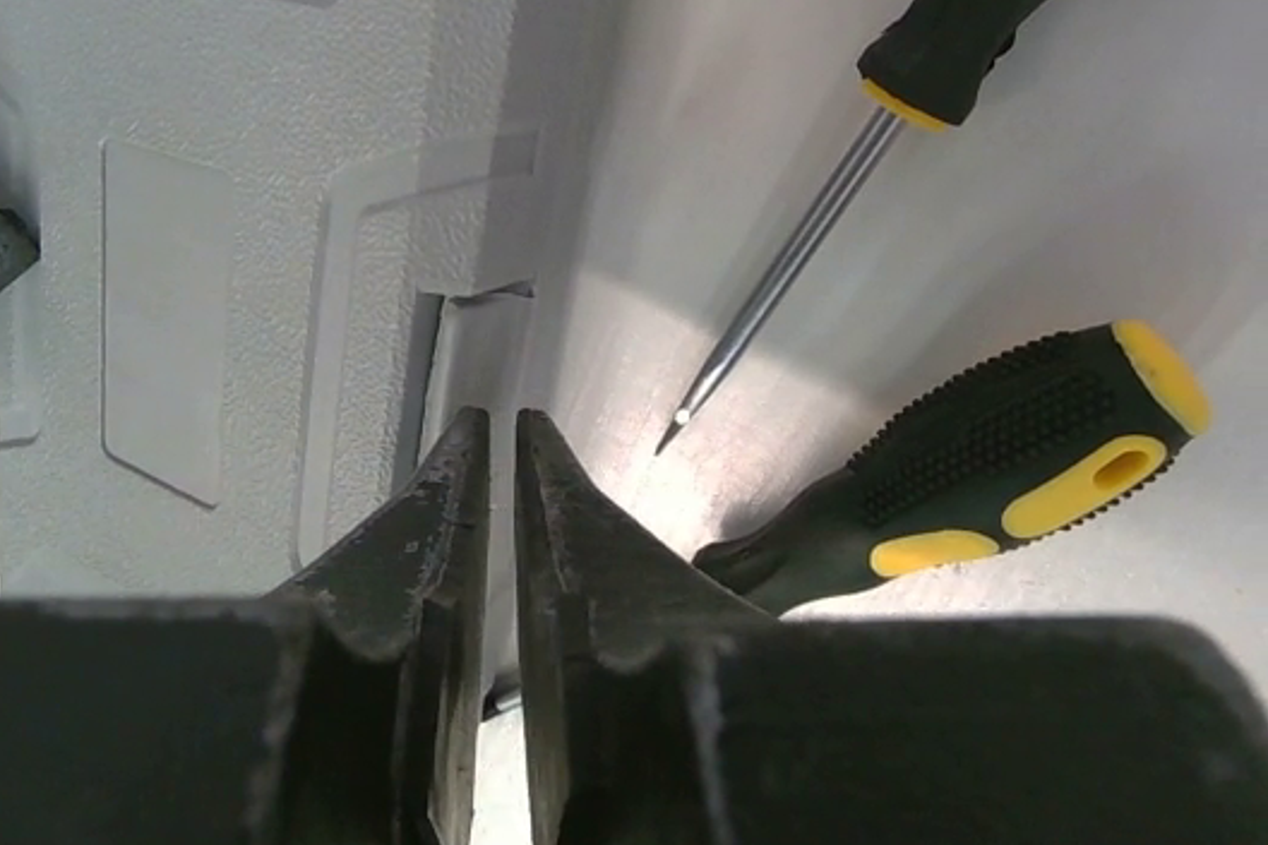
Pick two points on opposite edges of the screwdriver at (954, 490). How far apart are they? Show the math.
Real size ≈ 2.4 cm
Edges: (913, 406), (987, 555)
Size in pixels = √((987 − 913)² + (555 − 406)²) = 166 px
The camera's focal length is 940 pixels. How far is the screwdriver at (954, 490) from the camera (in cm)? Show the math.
Depth = focal length × real size / size in pixels = 940 × 2.4 / 166 = 13.6 cm
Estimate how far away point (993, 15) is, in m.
0.127
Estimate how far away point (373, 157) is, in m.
0.144
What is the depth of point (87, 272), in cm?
18.0
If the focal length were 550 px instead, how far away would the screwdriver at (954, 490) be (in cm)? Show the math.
Depth = focal length × real size / size in pixels = 550 × 2.4 / 166 = 8.0 cm
